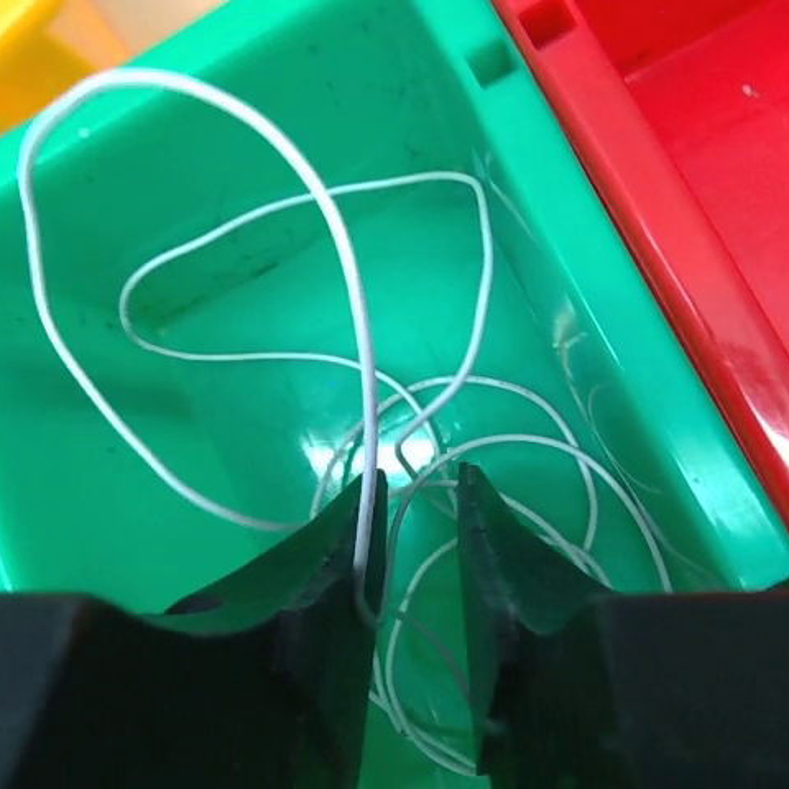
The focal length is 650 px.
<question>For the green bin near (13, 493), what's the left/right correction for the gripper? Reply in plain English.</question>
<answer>Roughly 69 millimetres left for the green bin near (13, 493).</answer>
